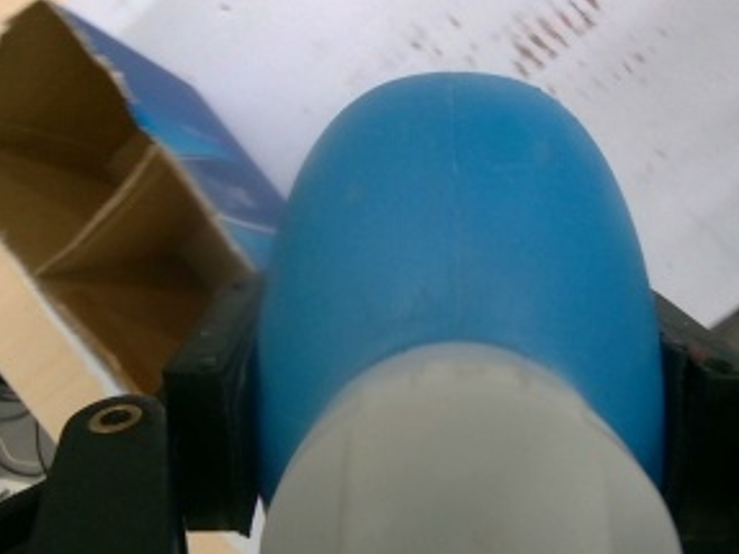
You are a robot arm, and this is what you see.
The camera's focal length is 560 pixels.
What's the as-the-crow-flies distance from the blue bottle seen at x=457, y=246 to the spot at pixel x=552, y=320? Give it in cm. Just the number.
Answer: 1.5
For this image, is the camera closer to the spot at pixel x=191, y=390 or not, when compared with the spot at pixel x=603, y=119? Yes or no?
Answer: yes
The spot at pixel x=302, y=42 and the blue bottle seen at x=457, y=246: which is further from the camera?
Answer: spot at pixel x=302, y=42
Which lies at a shorter distance from the camera: the spot at pixel x=106, y=380 or the spot at pixel x=552, y=320?
Answer: spot at pixel x=552, y=320
In three-dimensional space, how far apart are the spot at pixel x=78, y=490 and the spot at pixel x=225, y=52? Give it in cm. Just the number.
Answer: 42.7
is the spot at pixel x=78, y=490 nearer to camera compared to the spot at pixel x=225, y=52
Yes or no?
Answer: yes
